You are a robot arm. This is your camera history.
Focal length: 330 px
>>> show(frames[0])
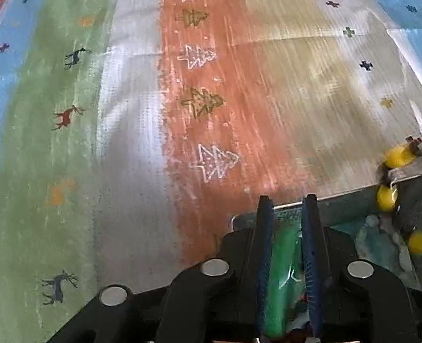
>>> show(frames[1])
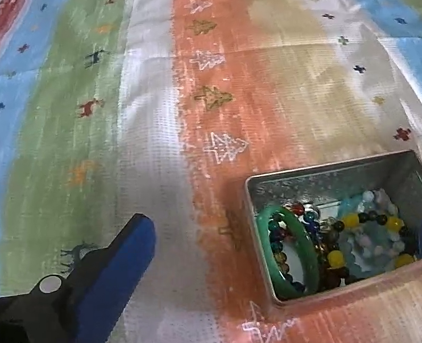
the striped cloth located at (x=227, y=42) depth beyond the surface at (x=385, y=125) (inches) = 3.2
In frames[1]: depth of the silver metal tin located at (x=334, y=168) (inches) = 8.9
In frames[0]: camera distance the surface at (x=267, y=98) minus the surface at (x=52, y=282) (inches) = 3.3
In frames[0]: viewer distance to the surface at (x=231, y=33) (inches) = 14.2
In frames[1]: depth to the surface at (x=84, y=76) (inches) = 14.4
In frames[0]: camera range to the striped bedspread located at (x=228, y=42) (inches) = 13.9
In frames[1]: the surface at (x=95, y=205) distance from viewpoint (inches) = 10.9
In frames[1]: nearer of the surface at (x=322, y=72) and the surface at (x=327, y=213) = surface at (x=327, y=213)
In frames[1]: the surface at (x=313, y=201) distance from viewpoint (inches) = 10.3
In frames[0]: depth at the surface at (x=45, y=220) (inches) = 10.1
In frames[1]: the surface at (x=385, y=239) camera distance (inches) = 9.7
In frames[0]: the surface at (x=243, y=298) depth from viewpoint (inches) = 3.0
